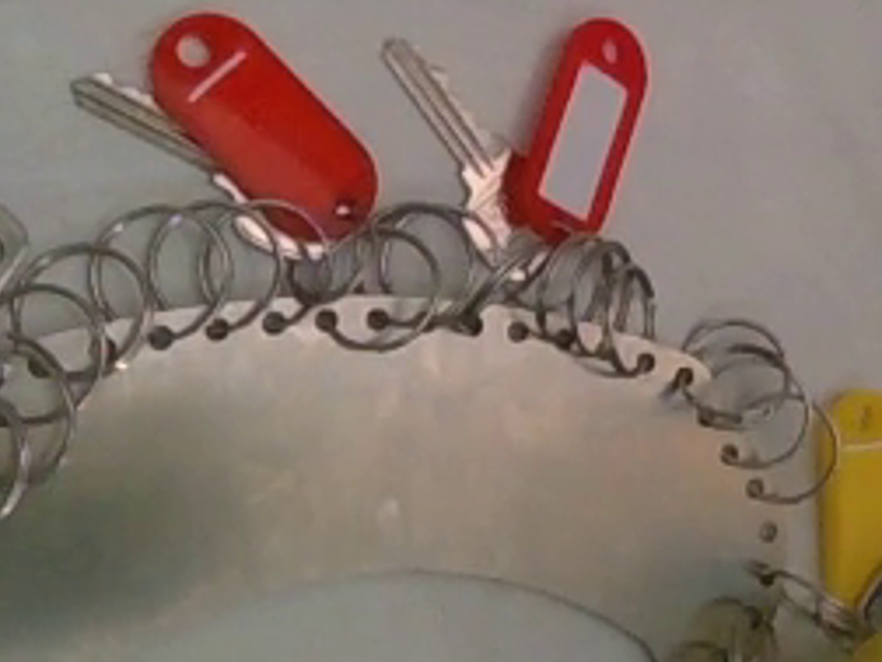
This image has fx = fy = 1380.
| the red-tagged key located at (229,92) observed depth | 9.6 in |
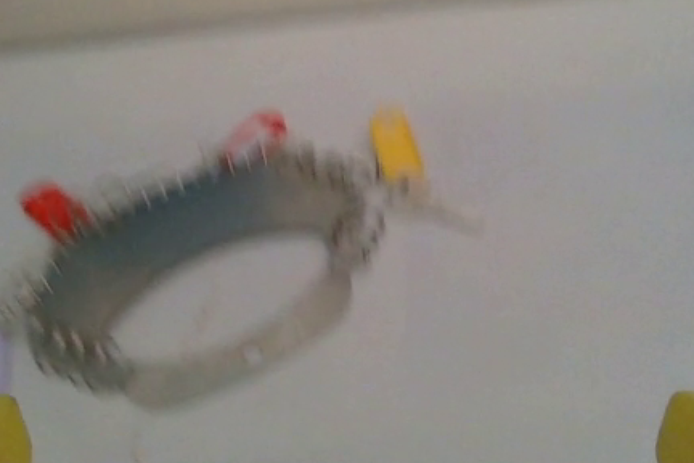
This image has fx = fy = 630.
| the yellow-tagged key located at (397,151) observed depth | 13.4 in |
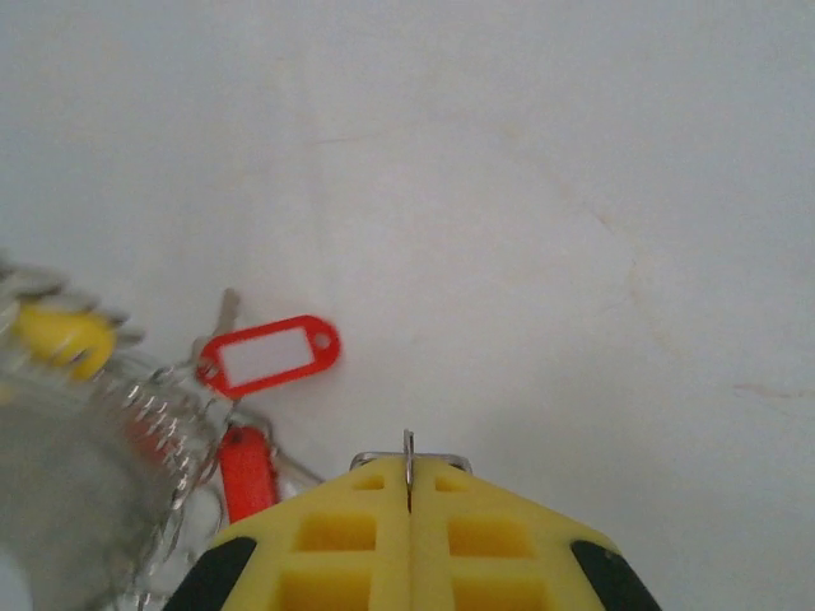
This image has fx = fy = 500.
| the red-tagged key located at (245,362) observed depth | 6.8 in |
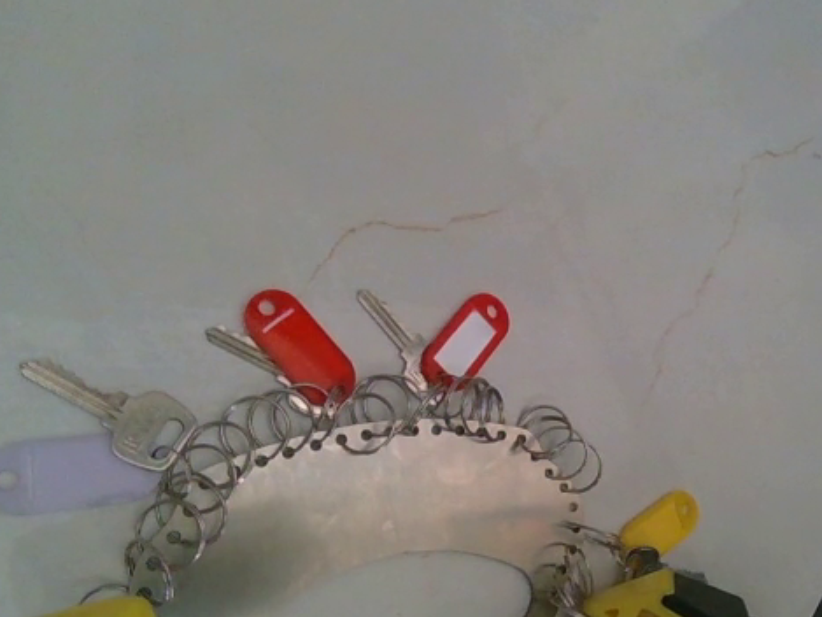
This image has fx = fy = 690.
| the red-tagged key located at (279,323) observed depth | 9.6 in |
